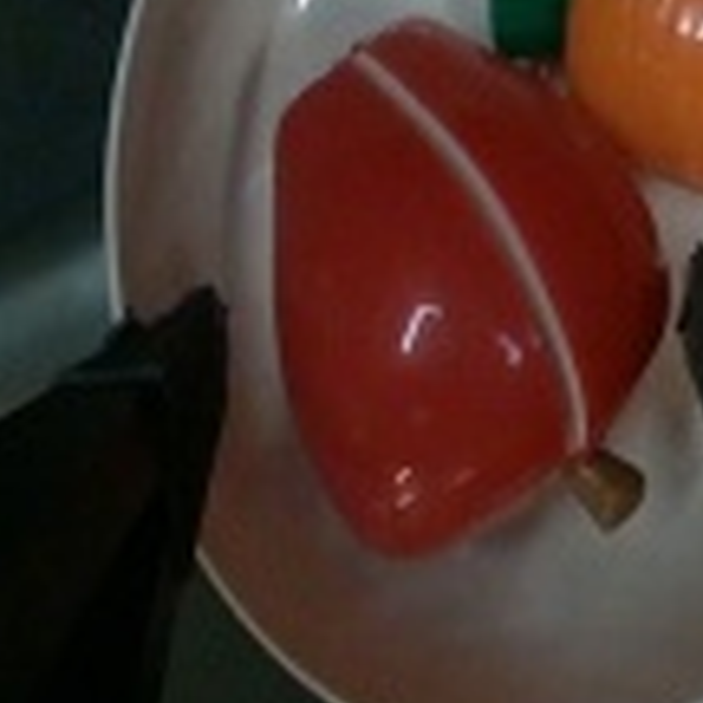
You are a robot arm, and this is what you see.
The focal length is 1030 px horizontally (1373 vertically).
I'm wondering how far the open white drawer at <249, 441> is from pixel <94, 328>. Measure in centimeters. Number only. No open white drawer visible
Is an apple visible? Yes
how far away is pixel <523, 29> from the camera in this shot
Measure in centimeters. Number only. 15.4
